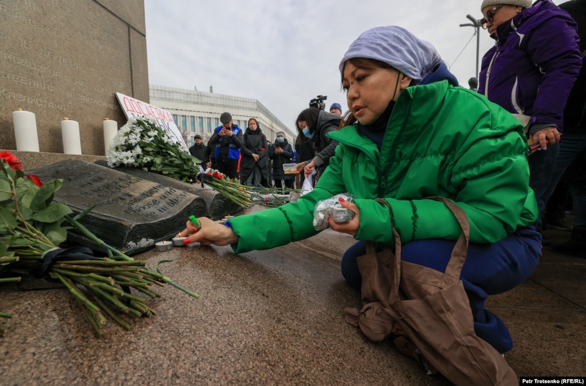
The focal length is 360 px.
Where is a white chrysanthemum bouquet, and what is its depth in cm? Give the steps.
Pixel: (164, 157)
Edge pixels: (117, 134), (249, 197)
Apparent size = √((249 - 117)² + (197 - 134)²) = 146 px
Actual size ≈ 66.7 cm
Depth = focal length · actual size / apparent size = 360 · 66.7 / 146 = 164.5 cm
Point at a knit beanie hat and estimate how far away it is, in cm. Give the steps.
Pixel: (396, 51)
Edge pixels: (350, 44), (440, 60)
Apparent size = √((440 - 350)² + (60 - 44)²) = 91 px
Actual size ≈ 21.7 cm
Depth = focal length · actual size / apparent size = 360 · 21.7 / 91 = 85.8 cm
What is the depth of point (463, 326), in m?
0.664
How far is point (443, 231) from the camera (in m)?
0.754
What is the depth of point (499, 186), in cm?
73.4
